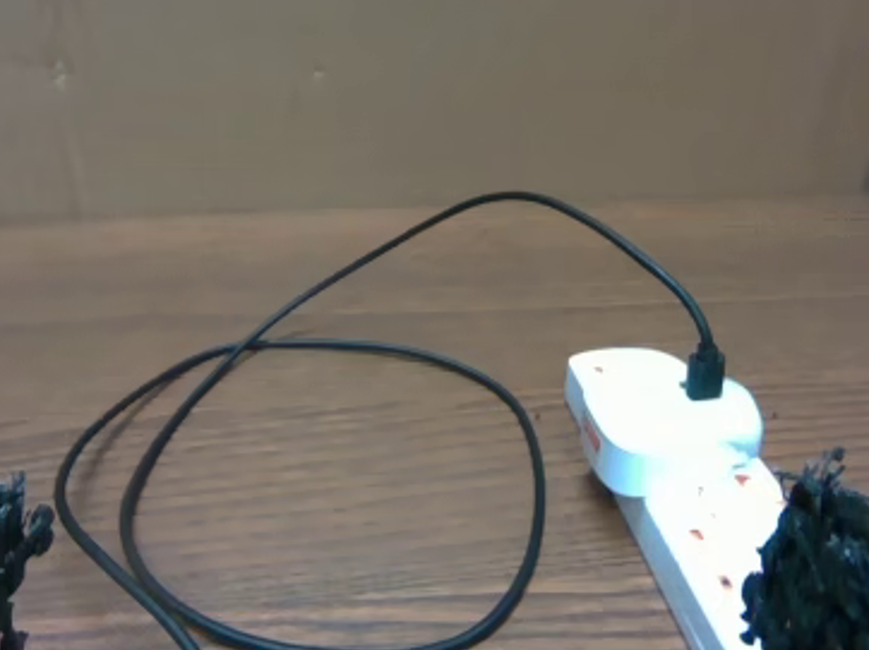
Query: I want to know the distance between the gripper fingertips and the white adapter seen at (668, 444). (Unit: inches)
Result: around 9.5 inches
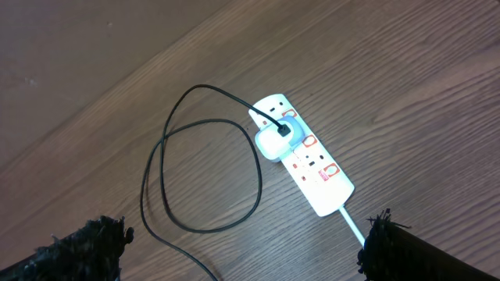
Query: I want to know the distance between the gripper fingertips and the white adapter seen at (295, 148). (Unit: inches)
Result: around 11.7 inches
